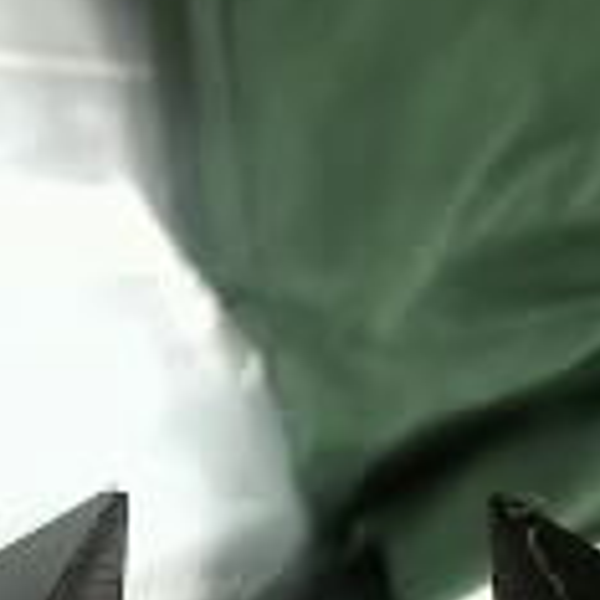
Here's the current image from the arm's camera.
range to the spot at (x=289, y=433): 24 cm.
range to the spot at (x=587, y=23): 22 cm.
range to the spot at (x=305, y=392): 24 cm.
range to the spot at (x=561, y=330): 27 cm.
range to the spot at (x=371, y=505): 28 cm.
